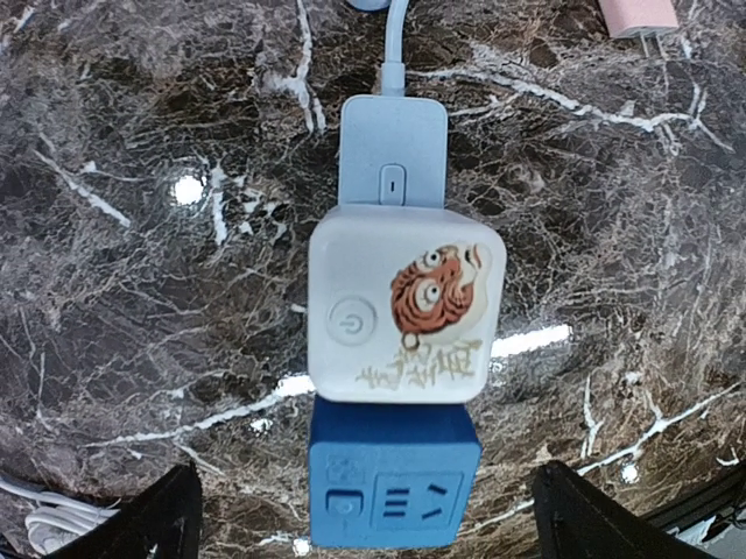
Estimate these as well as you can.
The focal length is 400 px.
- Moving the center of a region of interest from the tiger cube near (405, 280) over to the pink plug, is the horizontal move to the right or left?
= right
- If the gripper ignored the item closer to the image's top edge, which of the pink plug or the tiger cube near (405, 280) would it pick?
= the tiger cube
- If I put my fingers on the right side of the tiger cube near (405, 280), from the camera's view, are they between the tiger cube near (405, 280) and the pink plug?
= yes
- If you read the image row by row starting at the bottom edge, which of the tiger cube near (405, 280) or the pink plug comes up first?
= the tiger cube
